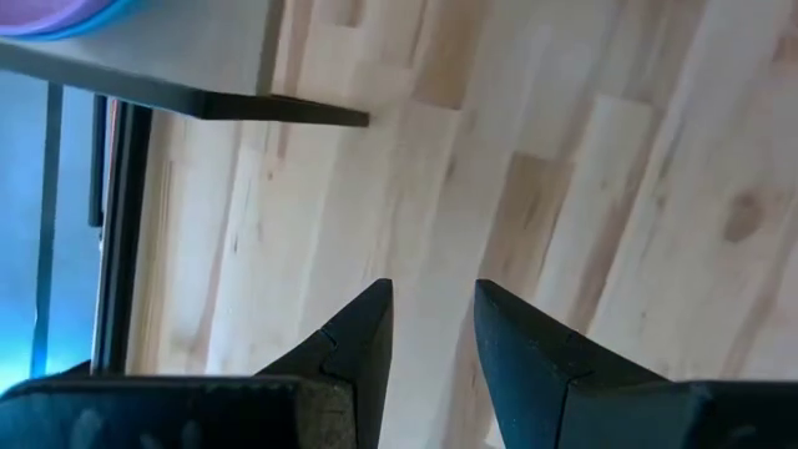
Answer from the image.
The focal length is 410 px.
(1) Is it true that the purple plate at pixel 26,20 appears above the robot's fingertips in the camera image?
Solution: yes
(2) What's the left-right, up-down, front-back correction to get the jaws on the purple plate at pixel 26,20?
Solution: 15.8 centimetres left, 7.8 centimetres up, 7.9 centimetres forward
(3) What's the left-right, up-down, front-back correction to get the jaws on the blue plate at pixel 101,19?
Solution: 13.1 centimetres left, 7.9 centimetres up, 8.2 centimetres forward
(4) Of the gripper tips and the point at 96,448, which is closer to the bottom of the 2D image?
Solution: the point at 96,448
